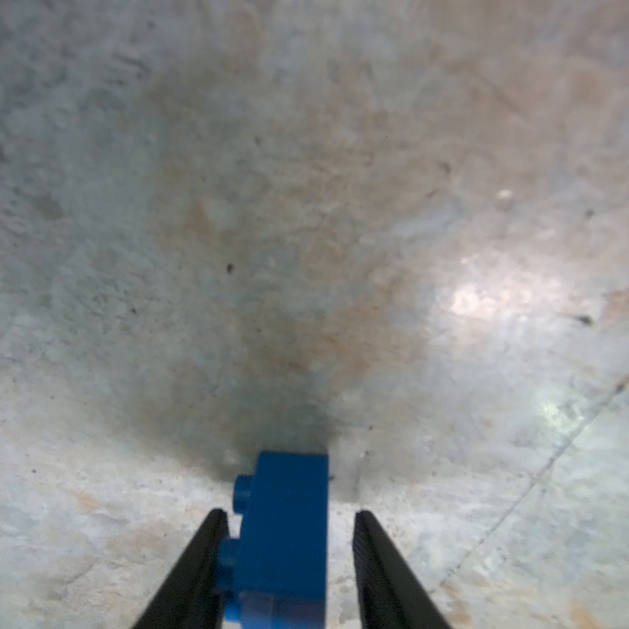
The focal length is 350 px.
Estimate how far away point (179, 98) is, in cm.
5.7
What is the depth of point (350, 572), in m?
0.123
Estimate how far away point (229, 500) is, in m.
0.109
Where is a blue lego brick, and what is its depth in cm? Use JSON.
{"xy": [273, 564], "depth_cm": 7.2}
